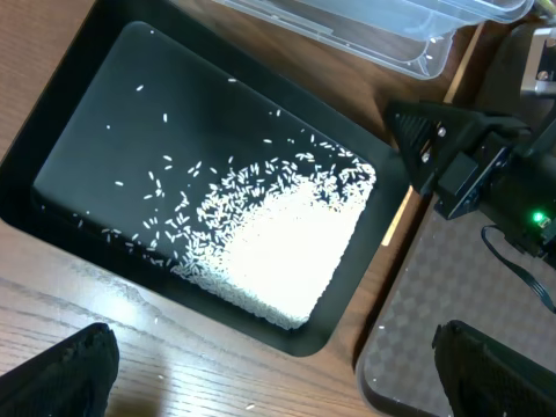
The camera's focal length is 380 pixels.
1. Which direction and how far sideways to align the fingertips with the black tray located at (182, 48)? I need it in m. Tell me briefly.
Around 0.074 meters to the left.
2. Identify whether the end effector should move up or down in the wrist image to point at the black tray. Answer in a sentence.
It's up.
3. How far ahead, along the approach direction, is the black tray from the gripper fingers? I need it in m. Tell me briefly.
Approximately 0.260 meters.
